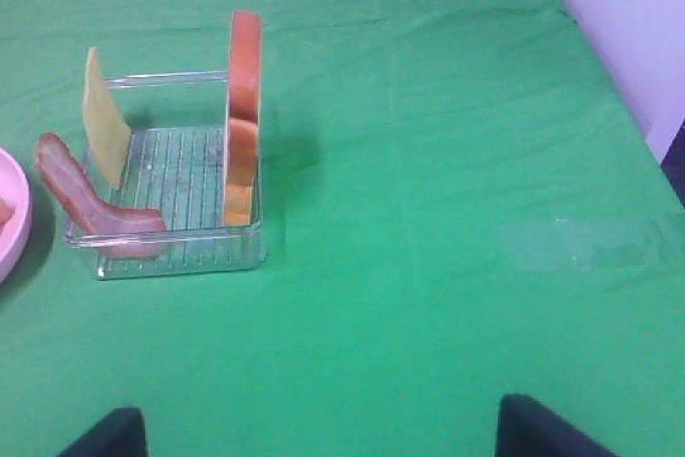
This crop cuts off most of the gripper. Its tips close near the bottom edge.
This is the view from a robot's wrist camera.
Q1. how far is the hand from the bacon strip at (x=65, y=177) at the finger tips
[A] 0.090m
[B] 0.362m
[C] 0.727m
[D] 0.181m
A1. B

